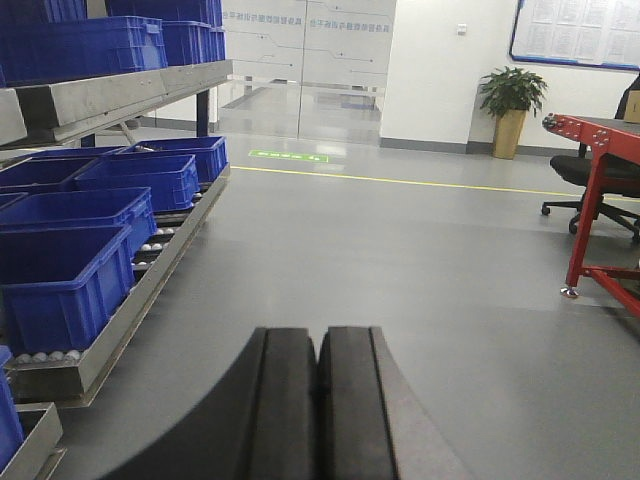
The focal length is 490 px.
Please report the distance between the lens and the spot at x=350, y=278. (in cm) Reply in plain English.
The range from the camera to the spot at x=350, y=278 is 230.1 cm.
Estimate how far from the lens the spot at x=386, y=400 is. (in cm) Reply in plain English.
The spot at x=386, y=400 appears at a camera distance of 9.4 cm.
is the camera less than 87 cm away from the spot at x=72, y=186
nope
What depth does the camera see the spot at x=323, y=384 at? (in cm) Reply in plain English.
The camera sees the spot at x=323, y=384 at a depth of 10.0 cm.
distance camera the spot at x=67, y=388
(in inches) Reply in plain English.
The camera sees the spot at x=67, y=388 at a depth of 38.5 in.
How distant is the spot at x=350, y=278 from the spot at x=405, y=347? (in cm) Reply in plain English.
The estimated distance from the spot at x=350, y=278 to the spot at x=405, y=347 is 55.9 cm.
